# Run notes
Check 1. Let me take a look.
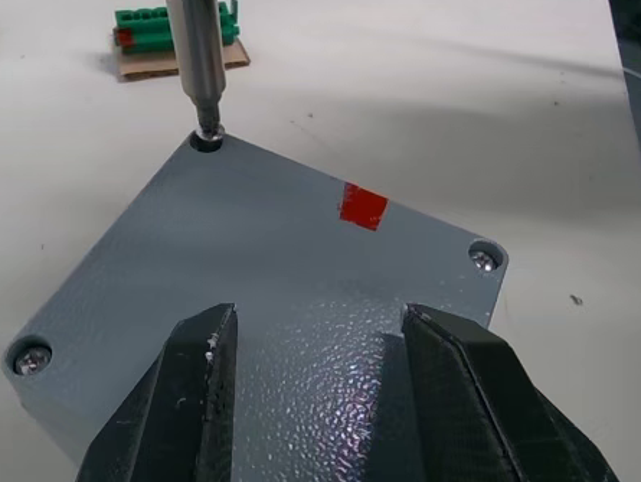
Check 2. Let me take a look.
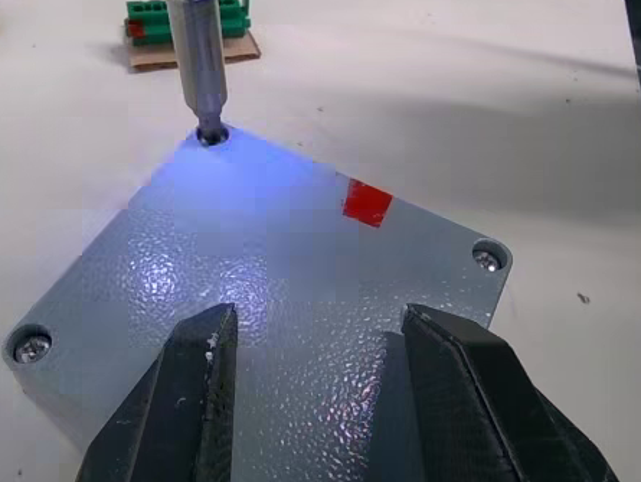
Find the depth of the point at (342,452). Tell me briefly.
About 91 millimetres from the camera.
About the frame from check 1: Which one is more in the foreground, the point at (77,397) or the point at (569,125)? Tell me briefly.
The point at (77,397) is in front.
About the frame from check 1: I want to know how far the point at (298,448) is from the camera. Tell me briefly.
Somewhere near 90 millimetres.
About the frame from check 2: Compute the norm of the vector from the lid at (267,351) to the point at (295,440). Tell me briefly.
~17 millimetres
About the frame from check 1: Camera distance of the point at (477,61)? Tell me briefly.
The camera is 237 millimetres from the point at (477,61).
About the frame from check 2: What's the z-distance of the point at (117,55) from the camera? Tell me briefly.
It's roughly 208 millimetres from the lens.
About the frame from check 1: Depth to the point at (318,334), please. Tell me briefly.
Maybe 106 millimetres.
